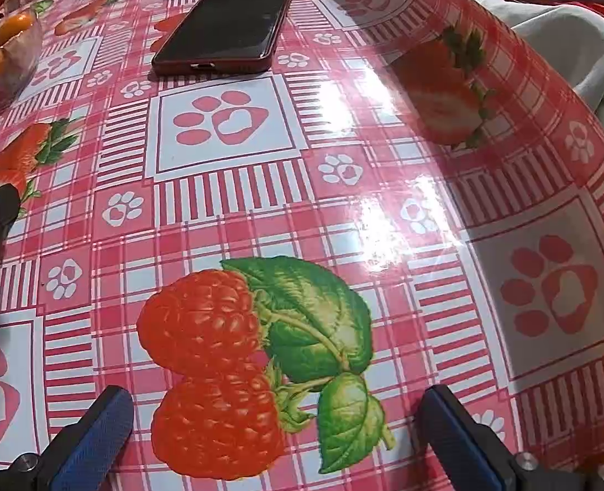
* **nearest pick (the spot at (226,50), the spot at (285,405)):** the spot at (285,405)
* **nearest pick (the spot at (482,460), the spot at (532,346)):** the spot at (482,460)
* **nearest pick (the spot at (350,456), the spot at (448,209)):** the spot at (350,456)
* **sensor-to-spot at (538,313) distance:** 11.9 cm
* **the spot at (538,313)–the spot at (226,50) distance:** 21.9 cm
